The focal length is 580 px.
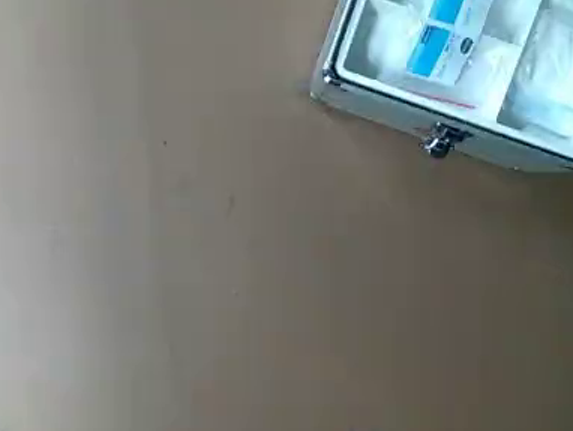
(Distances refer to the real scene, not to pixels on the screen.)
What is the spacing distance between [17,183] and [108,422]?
284mm

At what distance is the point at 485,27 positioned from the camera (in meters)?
0.529

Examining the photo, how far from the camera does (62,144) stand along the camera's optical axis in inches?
23.78

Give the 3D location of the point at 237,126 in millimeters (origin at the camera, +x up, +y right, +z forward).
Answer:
(93, -53, 617)

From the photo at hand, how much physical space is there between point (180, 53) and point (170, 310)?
0.901 ft

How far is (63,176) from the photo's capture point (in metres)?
0.606

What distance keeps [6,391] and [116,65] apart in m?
0.382

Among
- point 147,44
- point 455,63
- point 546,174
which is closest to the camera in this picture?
point 455,63

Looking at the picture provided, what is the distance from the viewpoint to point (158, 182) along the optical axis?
0.614 metres

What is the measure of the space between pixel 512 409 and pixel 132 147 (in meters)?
0.500

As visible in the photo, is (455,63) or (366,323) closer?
(455,63)

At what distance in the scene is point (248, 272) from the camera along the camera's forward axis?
62.6cm

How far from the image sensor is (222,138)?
0.616m

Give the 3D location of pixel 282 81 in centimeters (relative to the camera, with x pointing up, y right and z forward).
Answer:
(13.9, -0.5, 61.8)

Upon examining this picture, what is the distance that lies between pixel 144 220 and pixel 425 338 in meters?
0.329

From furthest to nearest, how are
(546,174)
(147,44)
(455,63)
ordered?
(546,174)
(147,44)
(455,63)

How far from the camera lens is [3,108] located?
0.597 meters

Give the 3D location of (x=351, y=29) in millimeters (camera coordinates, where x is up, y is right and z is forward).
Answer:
(158, 54, 509)

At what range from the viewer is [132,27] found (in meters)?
0.603

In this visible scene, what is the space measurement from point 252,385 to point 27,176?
33.6 centimetres

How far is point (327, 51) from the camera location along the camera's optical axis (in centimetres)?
51.9

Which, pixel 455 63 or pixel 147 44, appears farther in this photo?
pixel 147 44

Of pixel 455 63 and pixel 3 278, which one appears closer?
pixel 455 63
